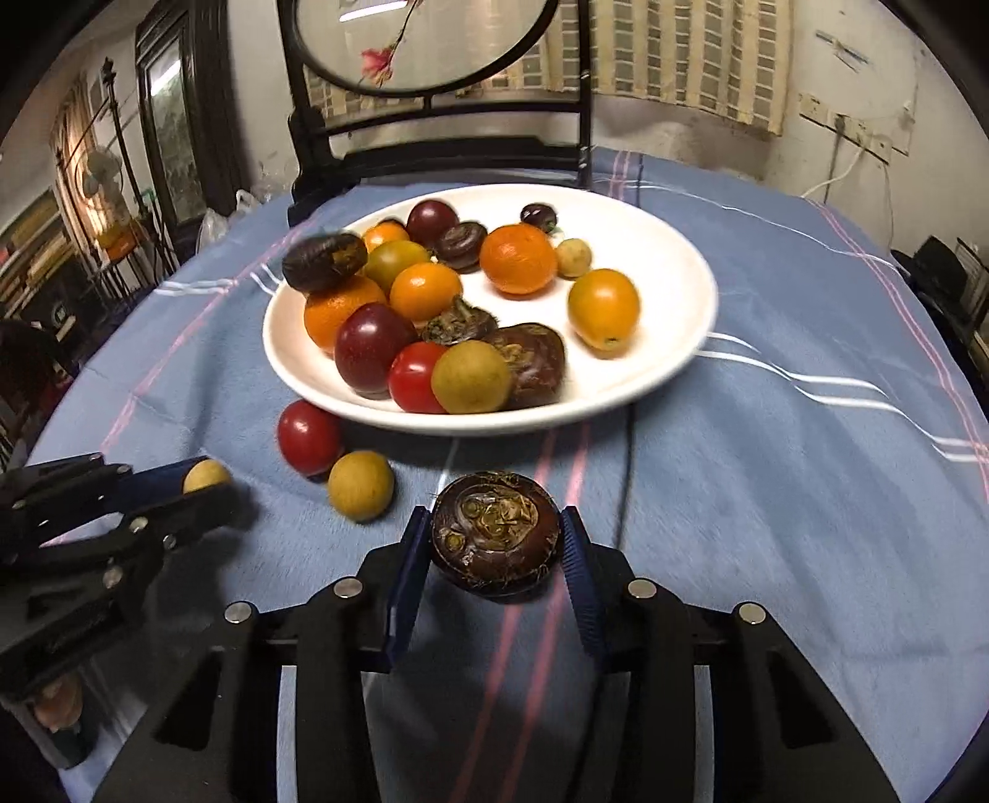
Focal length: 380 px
> how far away is the red tomato seen at (410, 375) from the small yellow-brown round fruit seen at (362, 480)
(Unit: millimeters) Tell me briefly.
roughly 42 millimeters
> how far away is the yellow-green fruit seen at (471, 377) from the white plate seen at (630, 241)
(Unit: millimeters) Tell me briefly.
roughly 185 millimeters
> For my lab report, what is the width of the yellow-green fruit seen at (471, 377)? (Unit: millimeters) Tell me briefly.
roughly 26 millimeters
> The yellow-green fruit seen at (471, 377) and the white plate: which one is nearer to the camera? Tell me briefly.
The yellow-green fruit.
> i need the depth for the small yellow-brown round fruit seen at (362, 480)
(Unit: millimeters) Tell me briefly.
Maybe 128 millimeters.
